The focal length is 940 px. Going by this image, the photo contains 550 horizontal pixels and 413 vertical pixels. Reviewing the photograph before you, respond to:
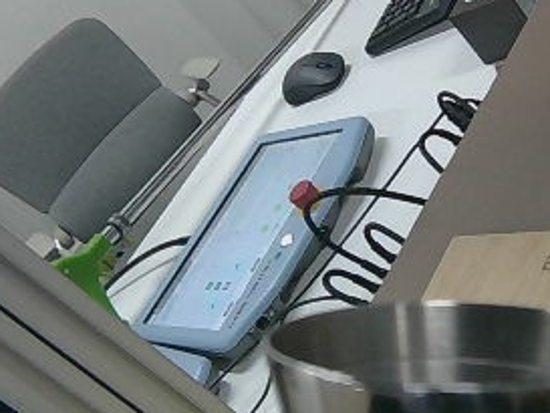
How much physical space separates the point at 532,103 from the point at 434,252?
0.441ft

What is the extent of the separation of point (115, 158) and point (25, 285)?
5.824ft

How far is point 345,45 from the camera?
1.278m

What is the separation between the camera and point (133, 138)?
7.323 feet

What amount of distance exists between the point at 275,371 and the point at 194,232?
91.4cm

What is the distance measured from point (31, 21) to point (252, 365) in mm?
1908

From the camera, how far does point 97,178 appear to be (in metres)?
2.210

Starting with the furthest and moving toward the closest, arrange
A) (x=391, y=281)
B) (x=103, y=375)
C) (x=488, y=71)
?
(x=488, y=71), (x=391, y=281), (x=103, y=375)

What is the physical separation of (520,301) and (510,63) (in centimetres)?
27.6

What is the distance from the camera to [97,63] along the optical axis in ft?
7.359

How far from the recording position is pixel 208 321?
37.43 inches

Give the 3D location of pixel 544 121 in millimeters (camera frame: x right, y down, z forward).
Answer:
(184, -58, 625)

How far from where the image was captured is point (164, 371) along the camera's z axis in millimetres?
508

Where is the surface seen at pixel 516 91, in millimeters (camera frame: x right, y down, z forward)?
(178, -85, 676)

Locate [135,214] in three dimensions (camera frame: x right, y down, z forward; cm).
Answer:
(-16.8, 0.9, 116.4)

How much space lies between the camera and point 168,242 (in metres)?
1.180

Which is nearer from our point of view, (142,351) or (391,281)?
(142,351)

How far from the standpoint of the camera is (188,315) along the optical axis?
99.1cm

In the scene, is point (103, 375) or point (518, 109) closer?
point (103, 375)

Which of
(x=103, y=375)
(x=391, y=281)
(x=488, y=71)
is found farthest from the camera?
(x=488, y=71)

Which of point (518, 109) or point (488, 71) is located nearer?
point (518, 109)

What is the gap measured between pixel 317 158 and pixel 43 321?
0.586 meters

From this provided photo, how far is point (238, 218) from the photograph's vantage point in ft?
3.493
